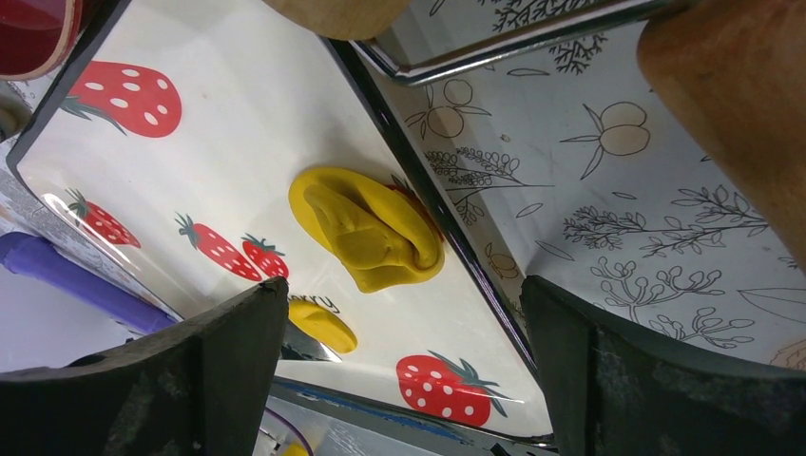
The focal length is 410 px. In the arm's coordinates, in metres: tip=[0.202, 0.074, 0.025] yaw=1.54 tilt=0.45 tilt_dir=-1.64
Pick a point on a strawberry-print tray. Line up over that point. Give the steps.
Strawberry-print tray: pixel (202, 106)
Where the gripper would land: (407, 278)
Offset right in the picture: about -0.098 m
Offset up in the picture: about 0.036 m
Picture right, in the arm's axes = (cos(yaw), sin(yaw)) = (cos(1.54), sin(1.54)) = (0.031, 1.000)
Picture up, in the arm's axes = (-sin(yaw), cos(yaw)) = (-1.000, 0.031)
Move = offset right * picture right + offset up * picture up = -0.098 * (0.031, 1.000) + 0.036 * (-1.000, 0.031) = (-0.039, -0.097) m
New position = tip + move = (0.202, 0.074) + (-0.039, -0.097) = (0.163, -0.023) m
Length of the move = sqrt((-0.039)^2 + (-0.097)^2) = 0.105 m
Lined up before the move (within 0.02 m)? 0.105 >= 0.02, so no
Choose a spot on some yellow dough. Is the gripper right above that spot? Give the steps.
Yellow dough: pixel (365, 222)
Where the gripper would land: (407, 278)
Offset right in the picture: about -0.017 m
Offset up in the picture: about 0.020 m
Picture right, in the arm's axes = (cos(yaw), sin(yaw)) = (cos(1.54), sin(1.54)) = (0.031, 1.000)
Picture up, in the arm's axes = (-sin(yaw), cos(yaw)) = (-1.000, 0.031)
Move = offset right * picture right + offset up * picture up = -0.017 * (0.031, 1.000) + 0.020 * (-1.000, 0.031) = (-0.021, -0.016) m
New position = tip + move = (0.202, 0.074) + (-0.021, -0.016) = (0.181, 0.058) m
Length of the move = sqrt((-0.021)^2 + (-0.016)^2) = 0.026 m
Lined up (within 0.02 m)? 0.026 >= 0.02, so no
